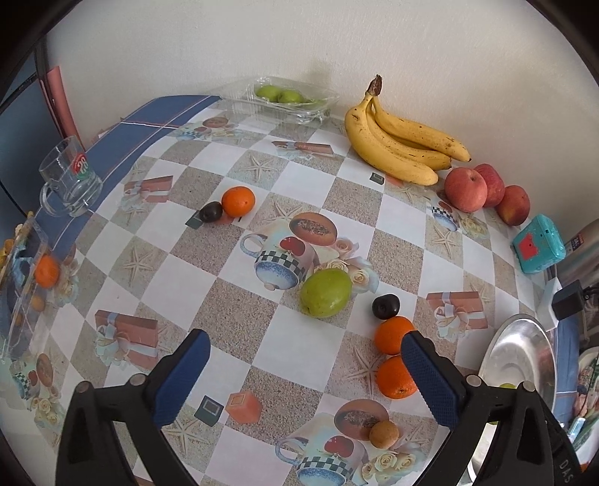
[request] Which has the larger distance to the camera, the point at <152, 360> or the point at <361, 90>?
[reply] The point at <361, 90> is farther.
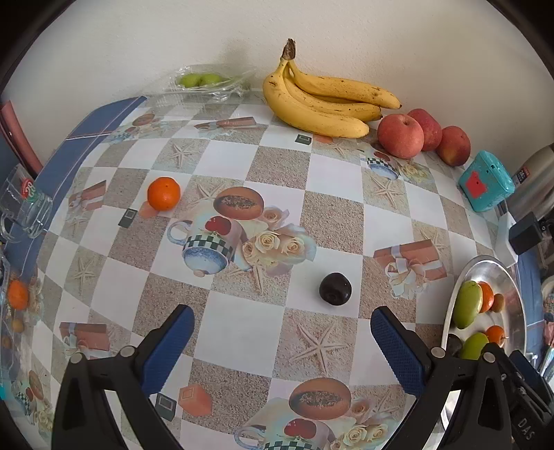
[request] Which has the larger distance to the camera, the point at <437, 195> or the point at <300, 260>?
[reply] The point at <437, 195> is farther.
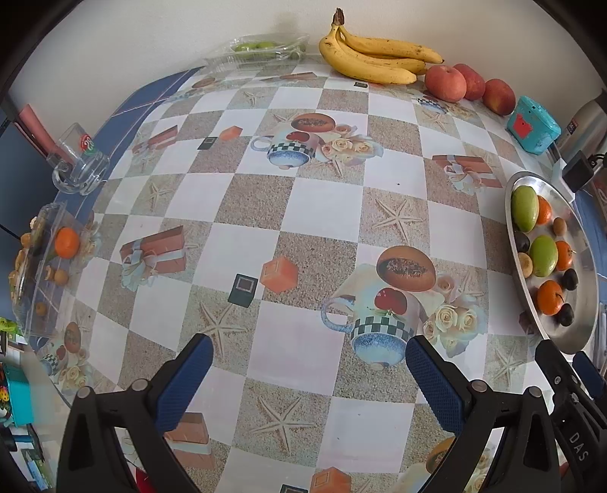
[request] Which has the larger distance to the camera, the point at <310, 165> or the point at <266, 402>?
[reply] The point at <310, 165> is farther.
